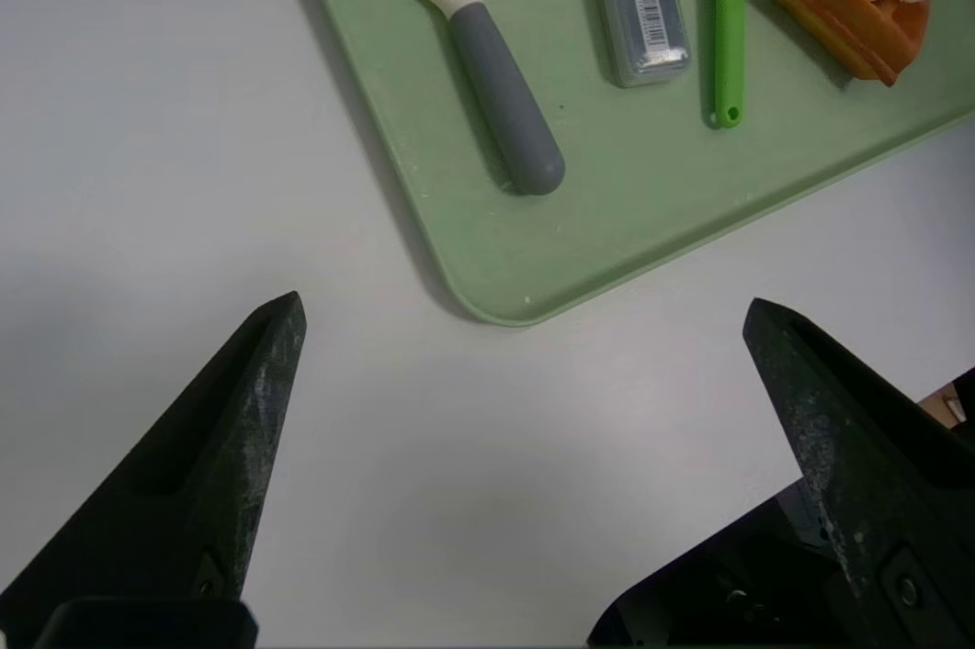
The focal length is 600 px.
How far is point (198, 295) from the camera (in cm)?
23.8
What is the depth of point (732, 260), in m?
0.308
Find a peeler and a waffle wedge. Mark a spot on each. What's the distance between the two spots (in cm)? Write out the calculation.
Peeler: at (506, 96), depth ≈ 25.4 cm
Waffle wedge: at (869, 37), depth ≈ 29.6 cm
Difference in the image plane ≈ 19.2 cm
Depth difference = 29.6 - 25.4 = 4.2 cm
Distance = sqrt(difference in the image plane^2 + depth difference^2) = sqrt(19.2^2 + 4.2^2) = 19.7 cm
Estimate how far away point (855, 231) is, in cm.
33.0
